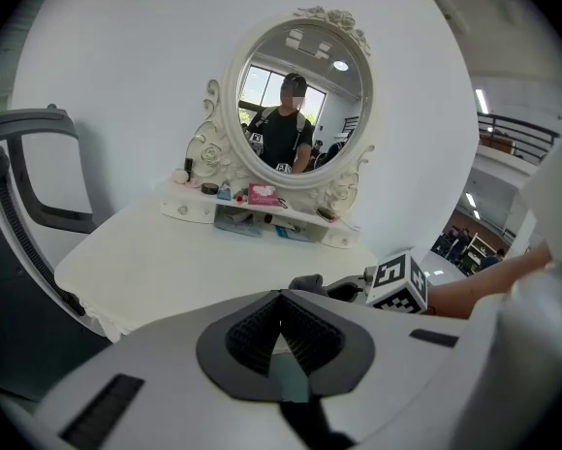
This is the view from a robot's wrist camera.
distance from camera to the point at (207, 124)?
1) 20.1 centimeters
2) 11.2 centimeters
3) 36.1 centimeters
3

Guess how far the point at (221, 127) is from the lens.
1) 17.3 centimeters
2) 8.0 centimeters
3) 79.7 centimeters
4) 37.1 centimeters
4

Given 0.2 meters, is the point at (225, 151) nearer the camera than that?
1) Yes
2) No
2

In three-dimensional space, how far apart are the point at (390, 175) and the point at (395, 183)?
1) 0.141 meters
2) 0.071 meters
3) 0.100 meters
2

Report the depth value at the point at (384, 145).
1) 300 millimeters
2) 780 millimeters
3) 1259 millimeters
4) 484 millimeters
4

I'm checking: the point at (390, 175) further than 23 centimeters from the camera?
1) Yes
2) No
1

